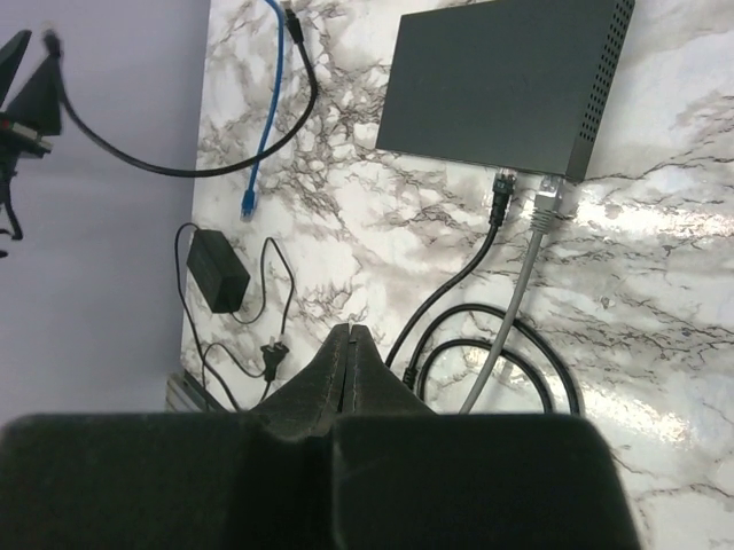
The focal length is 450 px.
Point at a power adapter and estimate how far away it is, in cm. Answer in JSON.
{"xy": [220, 275], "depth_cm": 53.3}
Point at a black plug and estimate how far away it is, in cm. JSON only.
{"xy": [273, 352], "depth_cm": 48.1}
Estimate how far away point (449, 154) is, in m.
0.301
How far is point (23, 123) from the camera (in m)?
0.408
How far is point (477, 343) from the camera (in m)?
0.310
